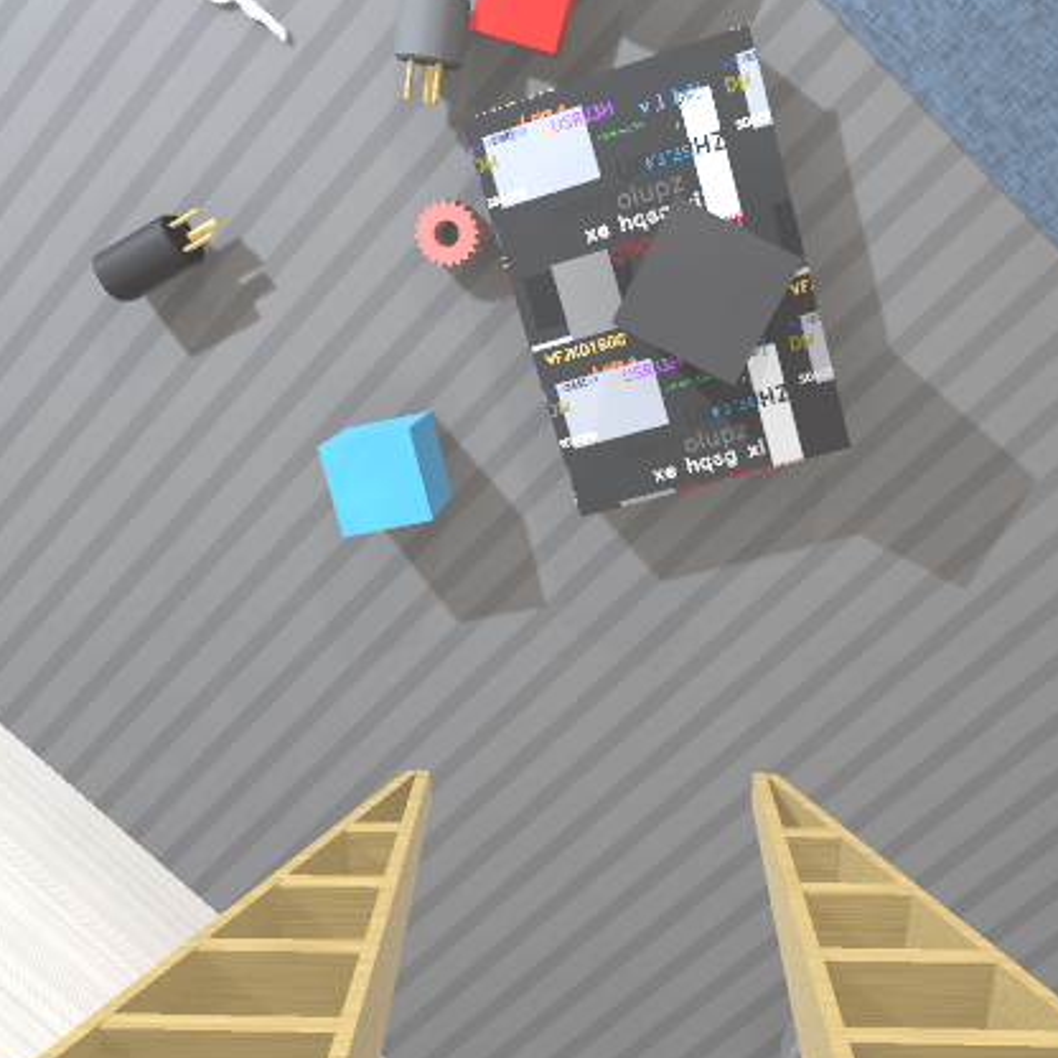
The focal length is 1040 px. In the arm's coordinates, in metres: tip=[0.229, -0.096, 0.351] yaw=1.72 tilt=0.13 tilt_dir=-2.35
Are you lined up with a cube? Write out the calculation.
Cube: at (705, 291)
Where the gripper would land: (648, 408)
Gap right in the picture ≈ 0.023 m
Gap up in the picture ≈ 0.056 m
Picture right, in the arm's axes = (cos(yaw), sin(yaw)) = (cos(1.72), sin(1.72)) = (-0.149, 0.989)
Picture up, in the arm's axes = (-sin(yaw), cos(yaw)) = (-0.989, -0.149)
Move = gap right × picture right + gap up × picture up = 0.023 × (-0.149, 0.989) + 0.056 × (-0.989, -0.149) = (-0.059, 0.014) m
Goal = tip + move = (0.229, -0.096) + (-0.059, 0.014) = (0.170, -0.082) m
Distance to move = √((-0.059)² + 0.014²) = 0.061 m
Lined up (within 0.02 m)? 0.061 ≥ 0.02, so no
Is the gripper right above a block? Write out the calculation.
Block: at (385, 474)
Where the gripper would land: (648, 408)
Gap right in the picture ≈ -0.122 m
Gap up in the picture ≈ -0.031 m
Picture right, in the arm's axes = (cos(yaw), sin(yaw)) = (cos(1.72), sin(1.72)) = (-0.149, 0.989)
Picture up, in the arm's axes = (-sin(yaw), cos(yaw)) = (-0.989, -0.149)
Move = gap right × picture right + gap up × picture up = -0.122 × (-0.149, 0.989) + (-0.031) × (-0.989, -0.149) = (0.049, -0.116) m
Goal = tip + move = (0.229, -0.096) + (0.049, -0.116) = (0.278, -0.212) m
Distance to move = √(0.049² + (-0.116)²) = 0.126 m
Lined up (within 0.02 m)? 0.126 ≥ 0.02, so no
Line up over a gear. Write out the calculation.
Gear: at (436, 225)
Where the gripper would land: (648, 408)
Gap right in the picture ≈ -0.100 m
Gap up in the picture ≈ 0.083 m
Picture right, in the arm's axes = (cos(yaw), sin(yaw)) = (cos(1.72), sin(1.72)) = (-0.149, 0.989)
Picture up, in the arm's axes = (-sin(yaw), cos(yaw)) = (-0.989, -0.149)
Move = gap right × picture right + gap up × picture up = -0.100 × (-0.149, 0.989) + 0.083 × (-0.989, -0.149) = (-0.067, -0.111) m
Goal = tip + move = (0.229, -0.096) + (-0.067, -0.111) = (0.162, -0.207) m
Distance to move = √((-0.067)² + (-0.111)²) = 0.130 m
Lined up already (within 0.02 m)? 0.130 ≥ 0.02, so no
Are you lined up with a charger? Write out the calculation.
Charger: at (151, 255)
Where the gripper would land: (648, 408)
Gap right in the picture ≈ -0.233 m
Gap up in the picture ≈ 0.069 m
Picture right, in the arm's axes = (cos(yaw), sin(yaw)) = (cos(1.72), sin(1.72)) = (-0.149, 0.989)
Picture up, in the arm's axes = (-sin(yaw), cos(yaw)) = (-0.989, -0.149)
Move = gap right × picture right + gap up × picture up = -0.233 × (-0.149, 0.989) + 0.069 × (-0.989, -0.149) = (-0.034, -0.241) m
Goal = tip + move = (0.229, -0.096) + (-0.034, -0.241) = (0.195, -0.337) m
Distance to move = √((-0.034)² + (-0.241)²) = 0.243 m
Lined up (within 0.02 m)? 0.243 ≥ 0.02, so no
